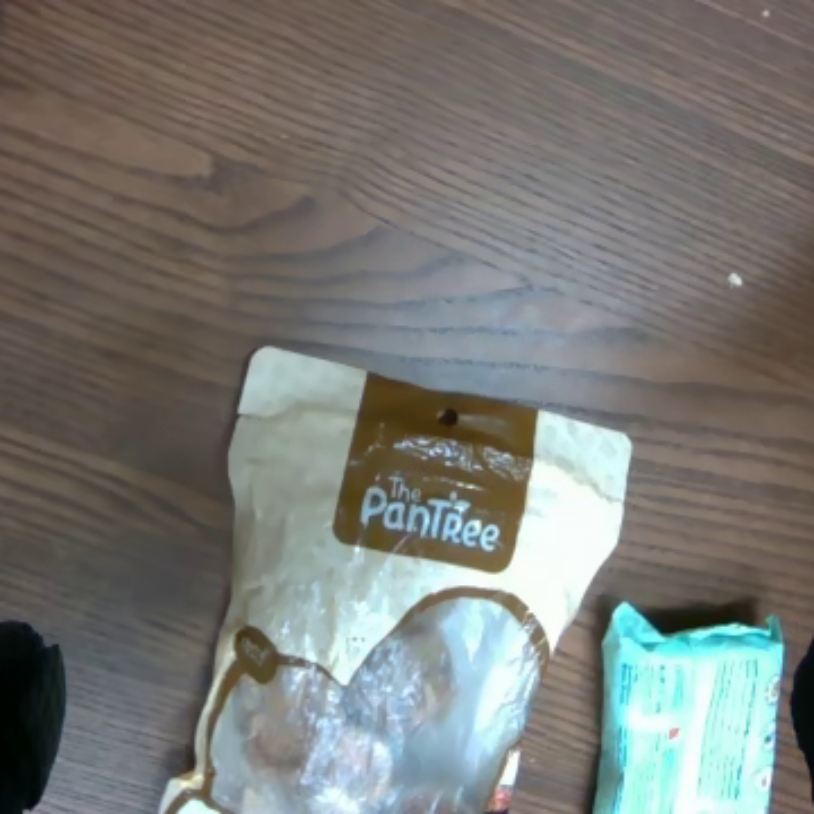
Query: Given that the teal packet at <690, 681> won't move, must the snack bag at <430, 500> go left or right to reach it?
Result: Right
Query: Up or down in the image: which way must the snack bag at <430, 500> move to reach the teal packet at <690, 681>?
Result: Down
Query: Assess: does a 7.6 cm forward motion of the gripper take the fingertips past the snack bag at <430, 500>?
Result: Nope
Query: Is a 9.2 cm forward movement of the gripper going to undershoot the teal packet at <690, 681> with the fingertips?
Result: Yep
